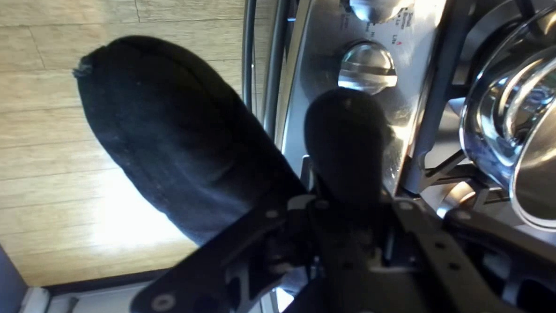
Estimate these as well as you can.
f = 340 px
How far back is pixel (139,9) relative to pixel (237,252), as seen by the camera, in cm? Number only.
98.7
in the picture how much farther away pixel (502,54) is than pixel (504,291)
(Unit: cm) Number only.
20.6
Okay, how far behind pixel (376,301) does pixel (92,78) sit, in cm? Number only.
7.6
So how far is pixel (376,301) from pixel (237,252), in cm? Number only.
4.2
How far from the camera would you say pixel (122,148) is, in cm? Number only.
16.0
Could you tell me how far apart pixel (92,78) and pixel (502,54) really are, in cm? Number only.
33.6
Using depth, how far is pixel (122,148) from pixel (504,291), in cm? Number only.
16.0
